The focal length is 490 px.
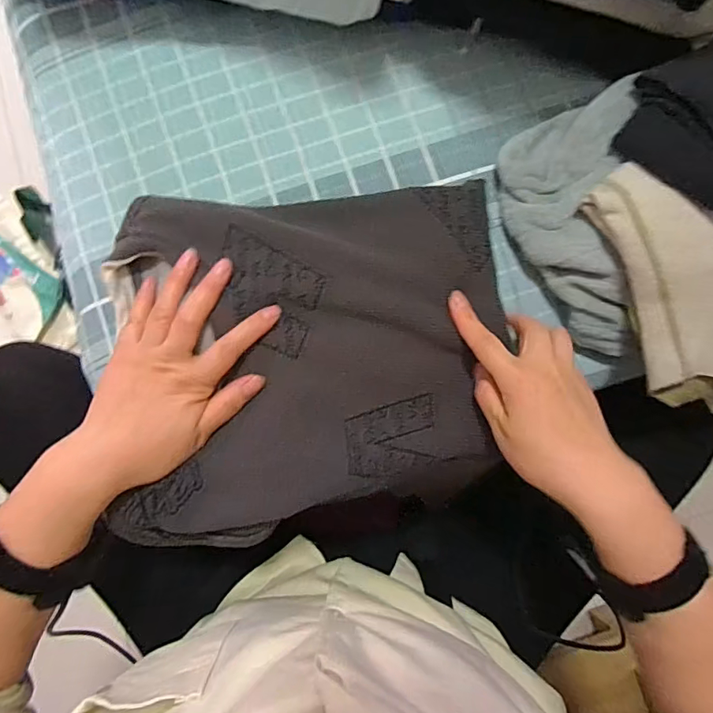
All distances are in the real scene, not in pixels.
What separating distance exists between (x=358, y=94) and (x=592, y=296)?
28.0 cm

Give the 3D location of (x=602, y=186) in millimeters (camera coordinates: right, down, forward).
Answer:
(191, -132, 379)

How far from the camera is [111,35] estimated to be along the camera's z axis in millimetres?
461

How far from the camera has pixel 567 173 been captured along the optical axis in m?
0.416

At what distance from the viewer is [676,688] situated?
0.306m

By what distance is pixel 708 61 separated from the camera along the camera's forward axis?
1.210ft

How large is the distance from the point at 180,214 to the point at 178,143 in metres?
0.112

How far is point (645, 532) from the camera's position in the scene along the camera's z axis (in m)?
0.302

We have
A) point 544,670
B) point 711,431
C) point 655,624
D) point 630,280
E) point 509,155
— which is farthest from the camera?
point 544,670

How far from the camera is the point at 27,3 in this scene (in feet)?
1.519

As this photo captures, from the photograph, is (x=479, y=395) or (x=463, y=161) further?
(x=463, y=161)

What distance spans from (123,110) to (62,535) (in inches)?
14.56

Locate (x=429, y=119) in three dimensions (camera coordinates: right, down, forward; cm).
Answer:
(6.8, -22.0, 45.3)

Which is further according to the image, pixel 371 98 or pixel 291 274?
pixel 371 98

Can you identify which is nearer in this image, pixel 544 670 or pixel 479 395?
pixel 479 395

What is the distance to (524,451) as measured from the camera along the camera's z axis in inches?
13.13

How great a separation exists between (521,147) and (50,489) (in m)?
0.452

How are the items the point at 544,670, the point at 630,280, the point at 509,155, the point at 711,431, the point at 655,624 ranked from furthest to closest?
the point at 544,670 → the point at 711,431 → the point at 509,155 → the point at 630,280 → the point at 655,624

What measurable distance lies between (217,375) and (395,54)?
342 mm

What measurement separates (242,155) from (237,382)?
0.219 m

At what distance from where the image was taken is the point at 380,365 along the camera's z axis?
37.4 cm

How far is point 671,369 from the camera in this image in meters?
0.380

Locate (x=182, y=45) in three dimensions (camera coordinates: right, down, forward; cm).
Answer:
(-16.3, -29.1, 45.6)
